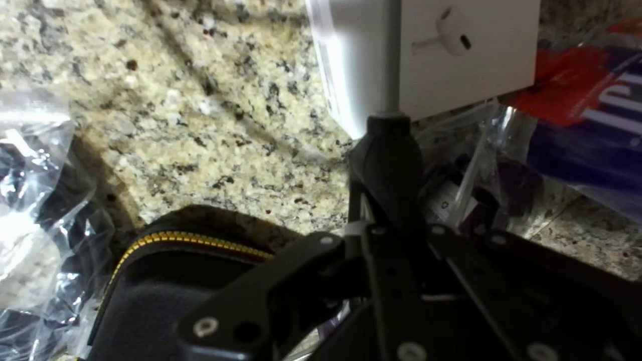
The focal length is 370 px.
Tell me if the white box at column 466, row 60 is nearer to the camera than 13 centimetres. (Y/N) N
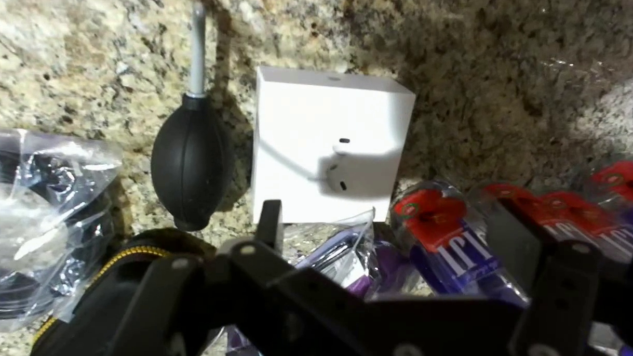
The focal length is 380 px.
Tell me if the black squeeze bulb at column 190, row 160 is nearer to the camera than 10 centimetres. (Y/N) N
